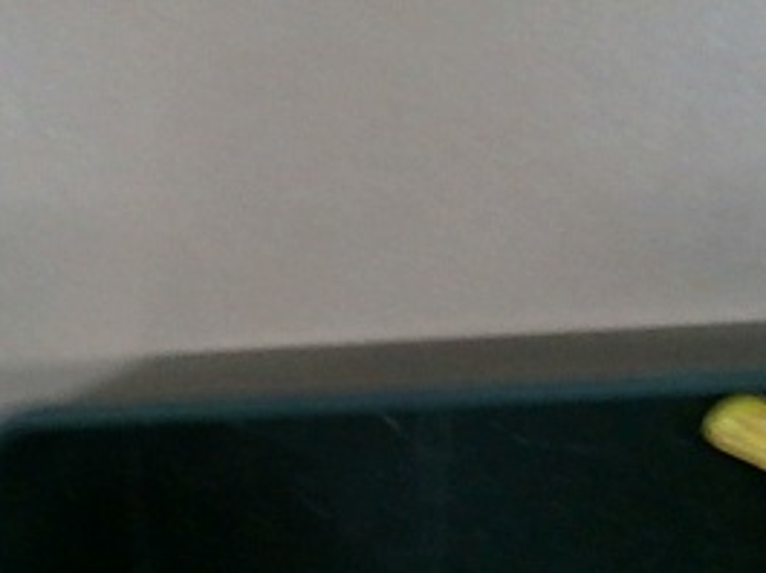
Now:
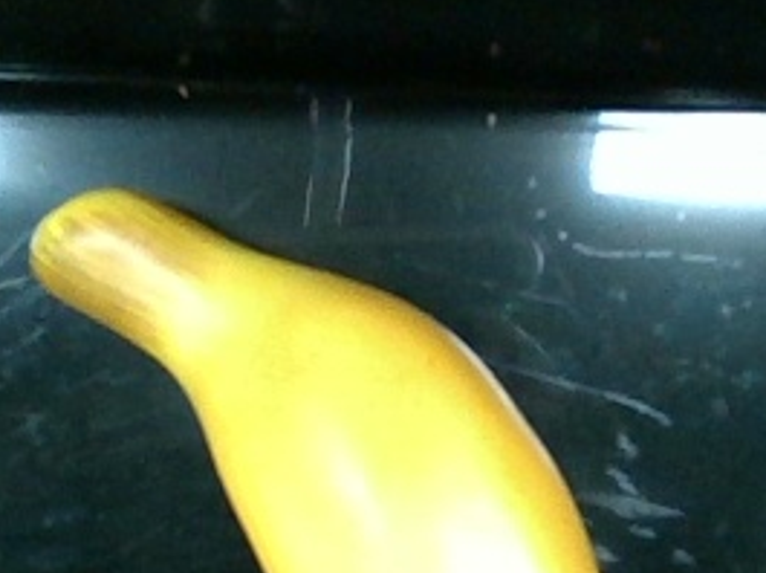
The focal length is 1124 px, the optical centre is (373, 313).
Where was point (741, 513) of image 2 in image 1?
out of view
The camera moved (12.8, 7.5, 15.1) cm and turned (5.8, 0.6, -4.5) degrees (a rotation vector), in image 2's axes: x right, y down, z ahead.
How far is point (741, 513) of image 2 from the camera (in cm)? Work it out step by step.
Match in image 1: out of view, so can't triangulate
Depth ≈ 15.7 cm
